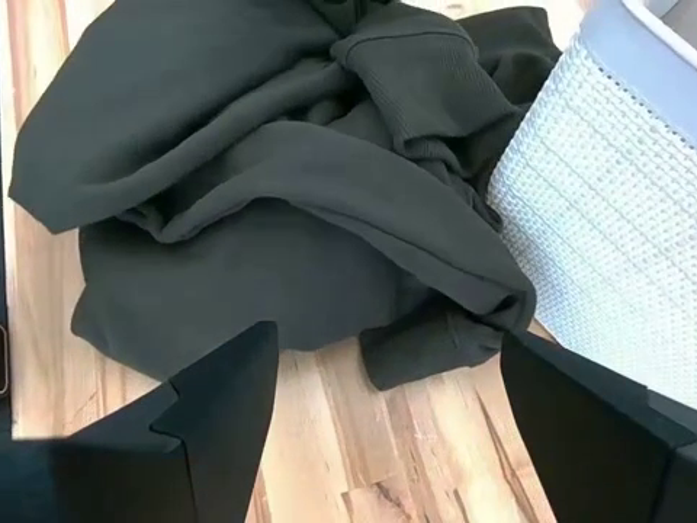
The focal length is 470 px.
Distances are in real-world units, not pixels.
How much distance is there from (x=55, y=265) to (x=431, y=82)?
0.277 m

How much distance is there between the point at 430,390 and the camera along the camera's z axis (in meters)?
0.323

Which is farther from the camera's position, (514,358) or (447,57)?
(447,57)

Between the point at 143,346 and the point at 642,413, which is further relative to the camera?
the point at 143,346

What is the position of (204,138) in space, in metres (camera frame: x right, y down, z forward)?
(-0.072, -0.061, 0.236)

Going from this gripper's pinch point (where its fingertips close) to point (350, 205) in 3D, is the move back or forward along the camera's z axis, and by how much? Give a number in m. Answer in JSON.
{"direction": "forward", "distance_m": 0.115}

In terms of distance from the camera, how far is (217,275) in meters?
0.257

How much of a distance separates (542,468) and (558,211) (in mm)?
197

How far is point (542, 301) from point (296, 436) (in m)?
0.191

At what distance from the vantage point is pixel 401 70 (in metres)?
0.259

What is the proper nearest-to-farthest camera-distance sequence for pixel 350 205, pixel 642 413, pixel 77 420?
pixel 642 413, pixel 350 205, pixel 77 420

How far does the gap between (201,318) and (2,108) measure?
262 millimetres

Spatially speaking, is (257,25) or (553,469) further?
(257,25)

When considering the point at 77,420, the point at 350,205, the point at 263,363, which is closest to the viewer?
the point at 263,363

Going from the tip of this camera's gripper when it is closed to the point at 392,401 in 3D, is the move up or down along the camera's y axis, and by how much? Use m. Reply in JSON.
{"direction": "down", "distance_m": 0.075}

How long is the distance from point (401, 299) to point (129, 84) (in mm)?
190

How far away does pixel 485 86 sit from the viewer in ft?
0.892

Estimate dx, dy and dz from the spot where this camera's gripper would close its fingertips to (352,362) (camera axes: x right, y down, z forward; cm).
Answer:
(-0.9, 5.0, 21.5)

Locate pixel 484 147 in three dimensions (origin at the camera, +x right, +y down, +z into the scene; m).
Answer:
(0.086, -0.072, 0.297)

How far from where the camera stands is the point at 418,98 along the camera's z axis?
259mm

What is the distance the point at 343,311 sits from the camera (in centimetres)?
27.0

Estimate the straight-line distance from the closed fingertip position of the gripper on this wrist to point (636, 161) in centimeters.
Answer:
15.7

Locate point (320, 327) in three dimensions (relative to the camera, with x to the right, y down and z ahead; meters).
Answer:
(-0.016, 0.038, 0.268)

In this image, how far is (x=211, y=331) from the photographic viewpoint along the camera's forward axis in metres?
0.257

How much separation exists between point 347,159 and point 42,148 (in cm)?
14.9

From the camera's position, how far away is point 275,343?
103mm

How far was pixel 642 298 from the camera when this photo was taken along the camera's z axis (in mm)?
248
